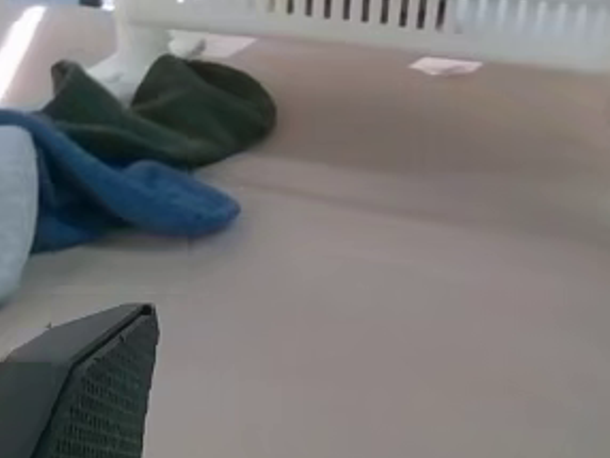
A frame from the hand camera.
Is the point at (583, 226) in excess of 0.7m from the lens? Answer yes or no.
No

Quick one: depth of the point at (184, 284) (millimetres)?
Roughly 309mm

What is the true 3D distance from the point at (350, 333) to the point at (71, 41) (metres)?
Roughly 0.43m

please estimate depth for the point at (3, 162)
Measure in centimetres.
Roughly 30cm

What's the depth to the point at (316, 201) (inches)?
Roughly 15in

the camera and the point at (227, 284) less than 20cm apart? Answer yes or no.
No

